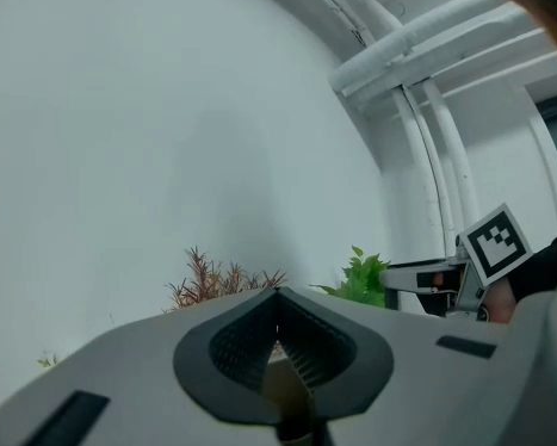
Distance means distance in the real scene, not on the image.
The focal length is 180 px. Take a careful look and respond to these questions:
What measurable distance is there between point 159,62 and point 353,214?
0.889 m

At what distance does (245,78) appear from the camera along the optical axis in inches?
19.17

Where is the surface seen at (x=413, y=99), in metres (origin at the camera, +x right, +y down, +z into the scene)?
(0.821, -0.718, 0.784)

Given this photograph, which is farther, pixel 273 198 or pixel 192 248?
pixel 273 198

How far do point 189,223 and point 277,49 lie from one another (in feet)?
2.885

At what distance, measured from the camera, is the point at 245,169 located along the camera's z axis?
17.82 inches

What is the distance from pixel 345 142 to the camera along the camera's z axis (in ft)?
2.778

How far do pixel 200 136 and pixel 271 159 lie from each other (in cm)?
21.3

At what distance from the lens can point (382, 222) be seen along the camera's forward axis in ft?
3.289

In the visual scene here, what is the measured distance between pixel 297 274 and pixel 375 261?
0.227m

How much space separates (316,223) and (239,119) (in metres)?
0.410

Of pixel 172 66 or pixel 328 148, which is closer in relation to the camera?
pixel 172 66

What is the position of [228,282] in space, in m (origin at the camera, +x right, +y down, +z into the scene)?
(-0.105, 0.127, 0.371)

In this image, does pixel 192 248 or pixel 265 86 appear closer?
pixel 192 248

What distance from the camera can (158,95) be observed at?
1.039 feet

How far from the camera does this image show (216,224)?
389 mm

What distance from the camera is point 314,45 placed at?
888 millimetres

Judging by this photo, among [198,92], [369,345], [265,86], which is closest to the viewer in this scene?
[369,345]

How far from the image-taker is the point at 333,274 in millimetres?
623

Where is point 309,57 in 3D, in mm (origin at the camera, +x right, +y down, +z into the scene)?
(190, -967, 800)

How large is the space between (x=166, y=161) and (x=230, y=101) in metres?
0.270

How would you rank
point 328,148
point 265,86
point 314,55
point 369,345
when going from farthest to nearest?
1. point 314,55
2. point 328,148
3. point 265,86
4. point 369,345

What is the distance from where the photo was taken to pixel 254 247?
443mm
